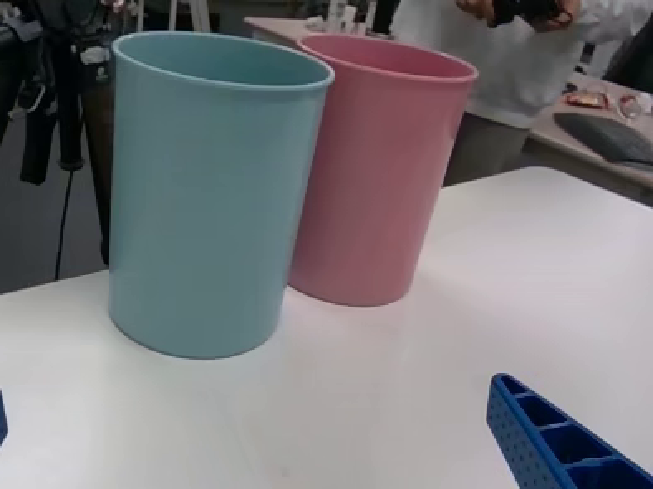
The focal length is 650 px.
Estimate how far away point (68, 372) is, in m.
0.440
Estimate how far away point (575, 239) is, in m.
0.799
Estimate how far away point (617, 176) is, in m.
1.229
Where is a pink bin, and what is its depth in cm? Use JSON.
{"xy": [386, 136], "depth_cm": 49.7}
